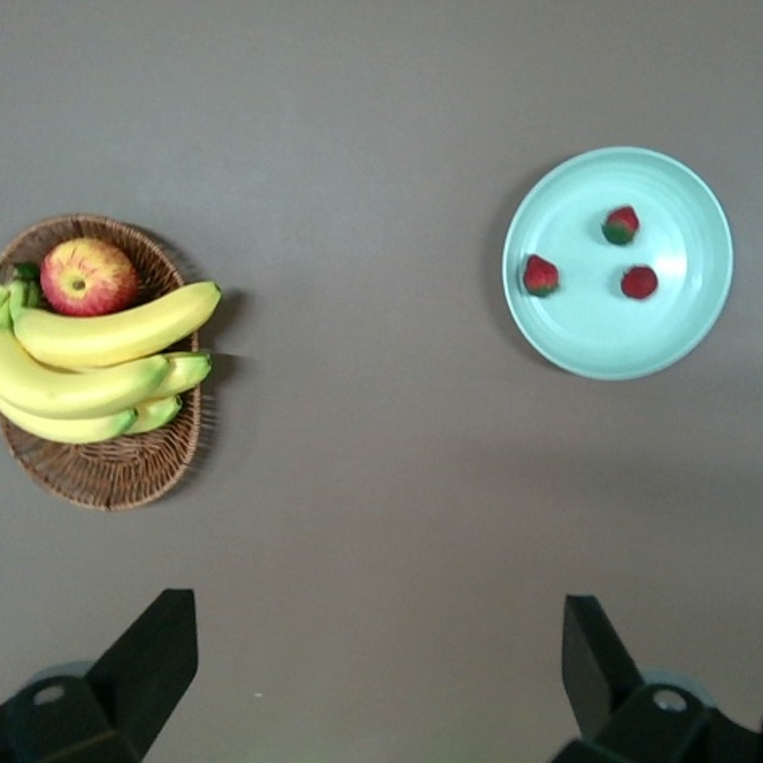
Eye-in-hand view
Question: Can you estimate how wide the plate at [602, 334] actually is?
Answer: Maybe 19.9 cm.

